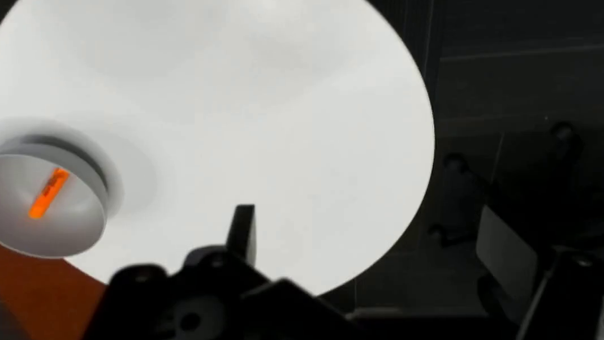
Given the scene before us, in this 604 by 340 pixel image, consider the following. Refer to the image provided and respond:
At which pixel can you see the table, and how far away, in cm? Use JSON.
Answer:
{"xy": [234, 110], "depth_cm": 52.3}

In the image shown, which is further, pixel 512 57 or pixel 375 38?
pixel 512 57

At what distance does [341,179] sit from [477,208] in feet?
4.209

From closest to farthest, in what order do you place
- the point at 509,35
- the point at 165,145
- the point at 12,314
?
1. the point at 165,145
2. the point at 509,35
3. the point at 12,314

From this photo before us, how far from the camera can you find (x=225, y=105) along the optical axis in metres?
0.518

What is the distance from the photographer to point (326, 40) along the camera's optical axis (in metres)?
0.480

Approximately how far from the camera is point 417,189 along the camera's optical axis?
616mm

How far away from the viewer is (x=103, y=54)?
46.8cm

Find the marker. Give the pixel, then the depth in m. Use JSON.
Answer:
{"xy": [48, 193], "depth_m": 0.553}

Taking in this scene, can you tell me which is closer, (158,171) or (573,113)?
(158,171)

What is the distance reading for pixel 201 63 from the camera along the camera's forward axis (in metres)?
0.483

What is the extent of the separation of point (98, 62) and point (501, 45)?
1273mm

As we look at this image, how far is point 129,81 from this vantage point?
1.608ft

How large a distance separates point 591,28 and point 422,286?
4.001ft

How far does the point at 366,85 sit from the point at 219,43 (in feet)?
0.605

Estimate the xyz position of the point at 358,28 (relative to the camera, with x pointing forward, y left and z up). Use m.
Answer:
(0.476, -0.064, 0.161)

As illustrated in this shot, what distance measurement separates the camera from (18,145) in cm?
48.9

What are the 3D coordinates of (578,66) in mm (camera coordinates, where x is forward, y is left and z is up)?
(1405, -912, 342)

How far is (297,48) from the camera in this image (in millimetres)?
482
